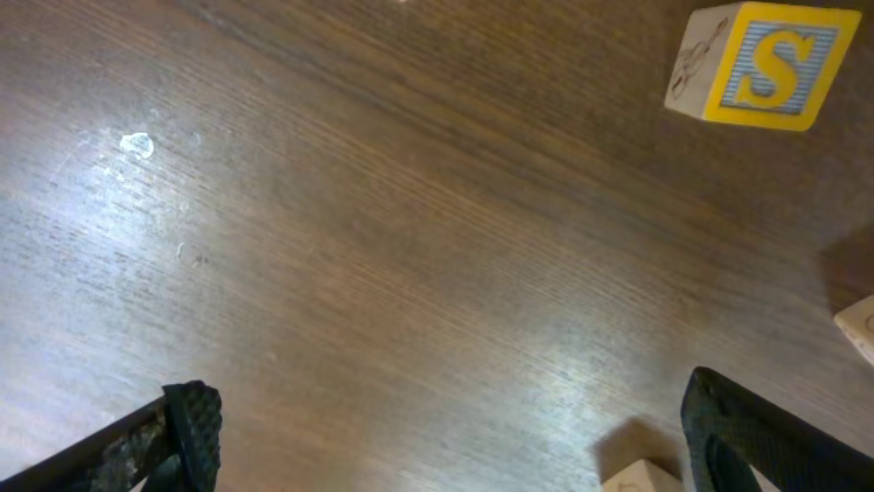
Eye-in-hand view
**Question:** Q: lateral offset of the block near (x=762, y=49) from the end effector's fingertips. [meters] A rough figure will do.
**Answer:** 0.09 m right

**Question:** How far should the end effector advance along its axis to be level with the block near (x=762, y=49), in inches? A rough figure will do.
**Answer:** 2 in

